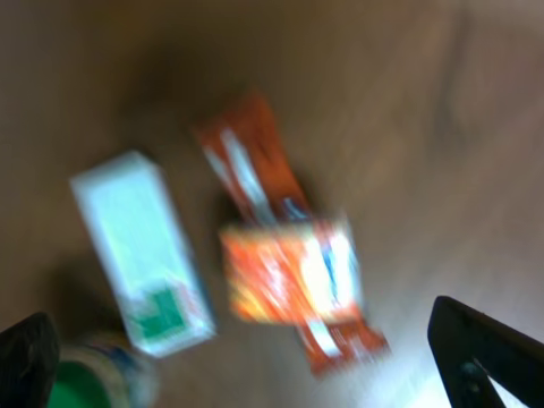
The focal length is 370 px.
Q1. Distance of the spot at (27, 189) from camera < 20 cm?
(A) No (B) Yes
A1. A

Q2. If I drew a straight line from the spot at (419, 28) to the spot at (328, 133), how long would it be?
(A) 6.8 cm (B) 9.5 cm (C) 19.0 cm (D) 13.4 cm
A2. B

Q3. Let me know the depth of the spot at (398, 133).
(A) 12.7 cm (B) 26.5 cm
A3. B

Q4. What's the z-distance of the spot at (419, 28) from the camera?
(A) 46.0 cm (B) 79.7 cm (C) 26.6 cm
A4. C

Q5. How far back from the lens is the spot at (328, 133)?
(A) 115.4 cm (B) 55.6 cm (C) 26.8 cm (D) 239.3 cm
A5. C

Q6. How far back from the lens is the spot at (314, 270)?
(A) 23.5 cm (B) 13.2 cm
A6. A

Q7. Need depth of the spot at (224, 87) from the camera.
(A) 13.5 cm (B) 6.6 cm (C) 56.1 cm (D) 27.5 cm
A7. D

